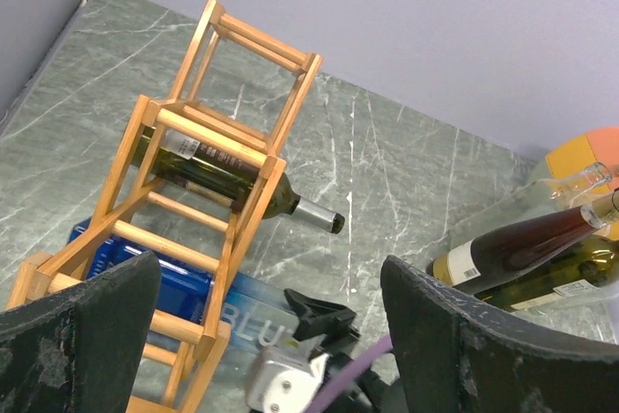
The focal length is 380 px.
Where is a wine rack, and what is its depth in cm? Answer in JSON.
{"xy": [48, 273], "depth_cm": 22.5}
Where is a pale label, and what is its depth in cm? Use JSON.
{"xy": [463, 270], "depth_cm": 55.8}
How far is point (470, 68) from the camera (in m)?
0.744
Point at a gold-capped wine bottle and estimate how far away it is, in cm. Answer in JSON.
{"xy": [495, 259], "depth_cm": 51.8}
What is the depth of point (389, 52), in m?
0.733
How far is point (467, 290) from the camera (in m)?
0.570
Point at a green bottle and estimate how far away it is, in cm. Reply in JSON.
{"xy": [585, 269], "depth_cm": 50.4}
